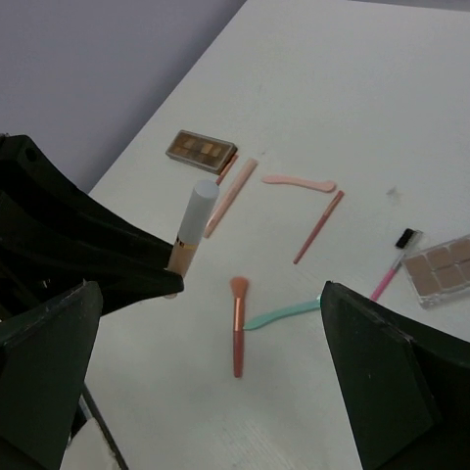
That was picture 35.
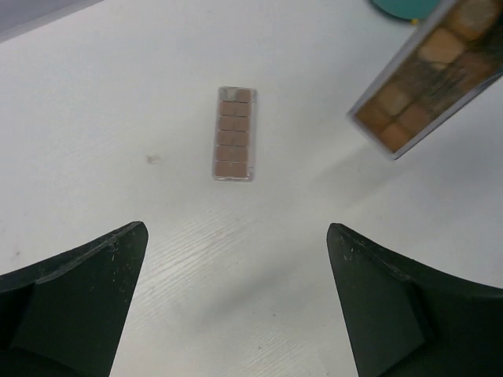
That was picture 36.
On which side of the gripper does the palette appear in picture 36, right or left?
Right.
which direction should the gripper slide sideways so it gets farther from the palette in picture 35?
Left.
